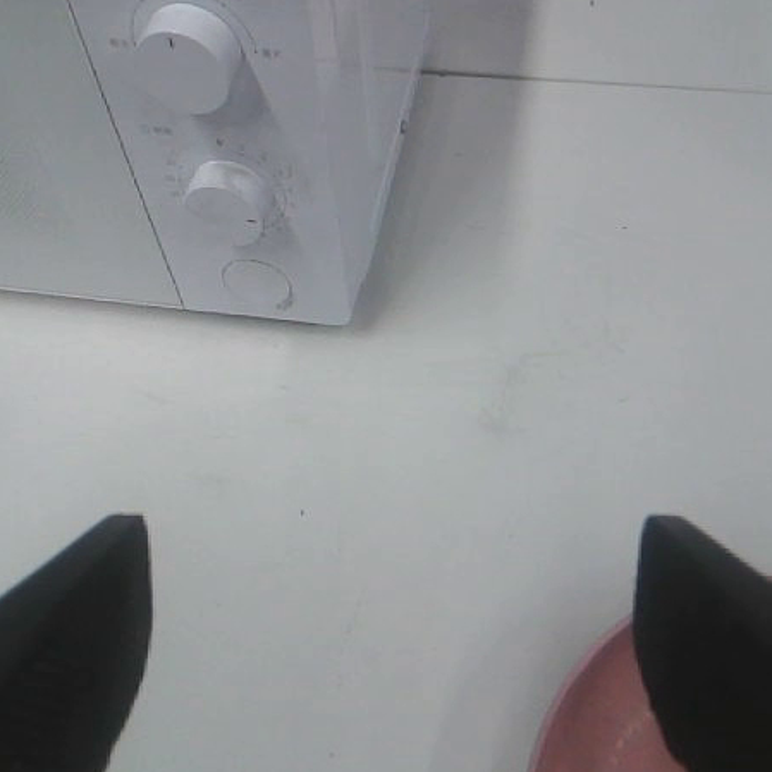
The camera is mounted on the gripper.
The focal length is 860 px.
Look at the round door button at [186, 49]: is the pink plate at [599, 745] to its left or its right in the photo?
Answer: Right
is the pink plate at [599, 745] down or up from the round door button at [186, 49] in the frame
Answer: Down
